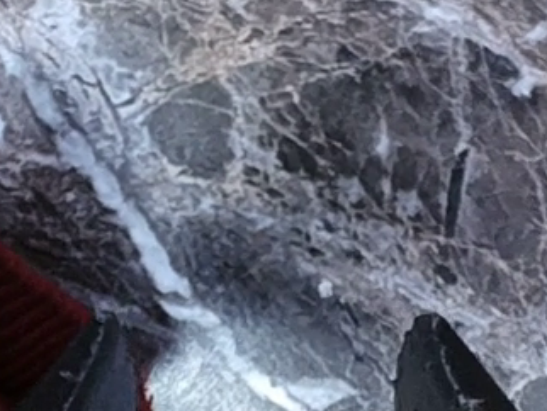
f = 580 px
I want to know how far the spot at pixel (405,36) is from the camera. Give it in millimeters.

96 mm

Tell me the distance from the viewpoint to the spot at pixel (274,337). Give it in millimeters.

114 mm

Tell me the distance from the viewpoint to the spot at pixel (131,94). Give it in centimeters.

10.0 cm

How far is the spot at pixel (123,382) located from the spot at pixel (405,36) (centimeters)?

7.3 cm

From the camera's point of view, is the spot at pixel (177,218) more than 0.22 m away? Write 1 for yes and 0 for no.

0

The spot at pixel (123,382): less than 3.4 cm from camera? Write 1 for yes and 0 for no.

0

